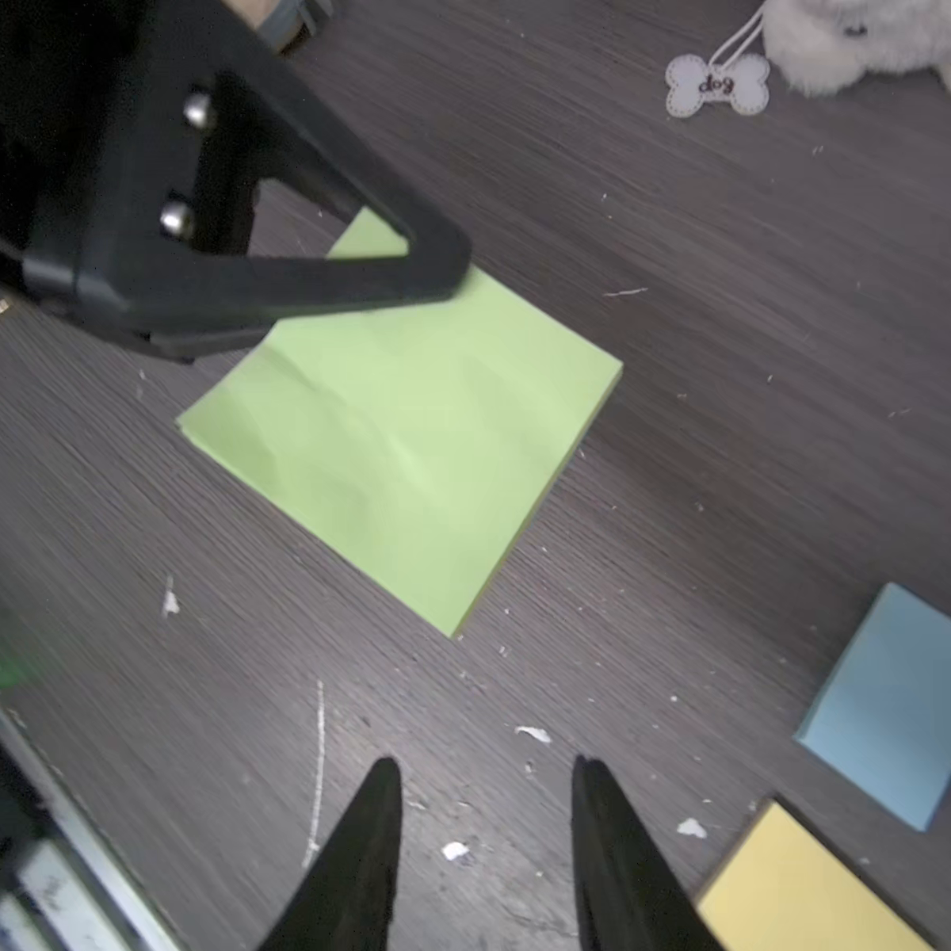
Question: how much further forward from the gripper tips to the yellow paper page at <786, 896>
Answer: Still 59 mm.

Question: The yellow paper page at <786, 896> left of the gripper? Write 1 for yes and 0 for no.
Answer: 0

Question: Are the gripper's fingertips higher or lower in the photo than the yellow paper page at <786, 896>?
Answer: In the photo, the gripper's fingertips appear higher than the yellow paper page at <786, 896>.

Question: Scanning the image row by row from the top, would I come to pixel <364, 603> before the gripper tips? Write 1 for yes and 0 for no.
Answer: 1.

